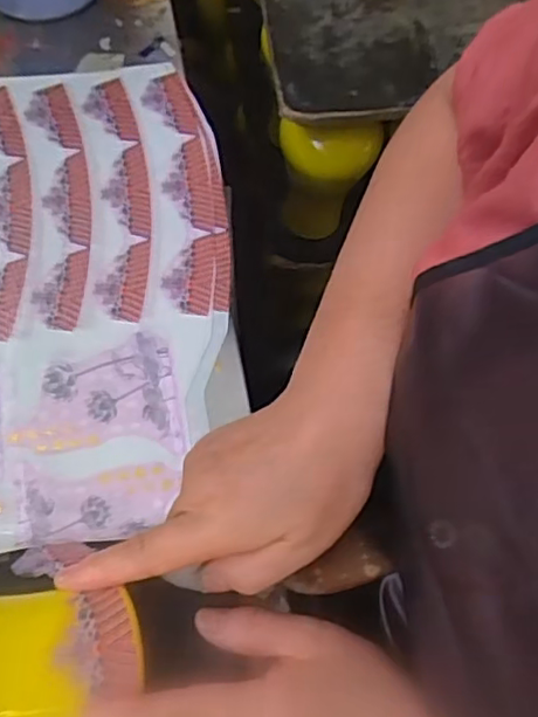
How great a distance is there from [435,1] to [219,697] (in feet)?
2.22

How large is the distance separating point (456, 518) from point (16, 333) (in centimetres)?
31.5

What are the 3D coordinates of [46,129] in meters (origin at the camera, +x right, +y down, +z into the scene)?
(-0.169, -0.167, 0.535)

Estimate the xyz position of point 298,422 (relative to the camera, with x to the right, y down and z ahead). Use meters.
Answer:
(0.013, 0.033, 0.325)

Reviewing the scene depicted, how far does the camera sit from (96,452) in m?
0.43

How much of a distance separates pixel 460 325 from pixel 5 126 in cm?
40.5

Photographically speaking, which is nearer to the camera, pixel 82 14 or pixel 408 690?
pixel 408 690

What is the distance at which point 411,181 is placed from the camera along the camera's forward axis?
40.9 centimetres

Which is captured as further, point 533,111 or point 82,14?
point 82,14

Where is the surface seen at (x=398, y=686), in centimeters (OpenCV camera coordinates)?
(5.9, 15.3, 30.9)

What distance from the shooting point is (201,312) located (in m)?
0.48

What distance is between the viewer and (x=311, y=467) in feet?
1.01

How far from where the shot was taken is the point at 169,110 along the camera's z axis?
54.9 cm

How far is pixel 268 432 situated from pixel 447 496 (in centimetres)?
8.8

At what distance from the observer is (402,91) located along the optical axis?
0.66 m

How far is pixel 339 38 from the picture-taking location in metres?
0.70

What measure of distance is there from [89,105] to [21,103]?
5.1cm

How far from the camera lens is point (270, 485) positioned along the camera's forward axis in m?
0.30

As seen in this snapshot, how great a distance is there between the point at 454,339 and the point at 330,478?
7.9 cm

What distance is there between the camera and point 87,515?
415 mm
